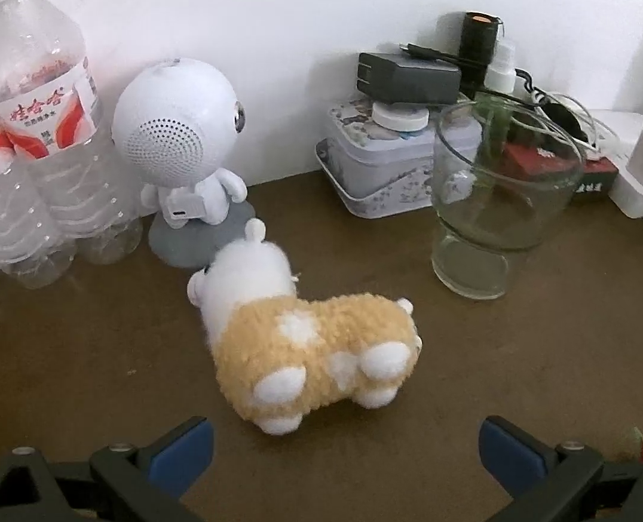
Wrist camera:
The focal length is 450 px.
Input: For this image, is the point at [50, 317] less than 13 cm away from the camera?
Output: Nope
Input: Between the point at [486, 287] and the point at [327, 461], what's closest to the camera?
Output: The point at [327, 461]
Input: What's the distance from my viewpoint to the point at [100, 221]? (in centimetres)
Output: Approximately 29.3 cm
Input: Is the camera closer to the point at [141, 319] than to the point at [245, 142]?
Output: Yep
Input: Report the depth value at the point at [1, 235]. (in centimetres)
Output: Approximately 26.4 cm
Input: What's the as-the-crow-flies distance from the point at [100, 221] to the point at [245, 142]? (in centimetres)
Output: Approximately 12.8 cm
Input: Could you tell me how far apart the point at [141, 319] and the point at [327, 461] really are? (in centimetres)
Output: Approximately 15.7 cm
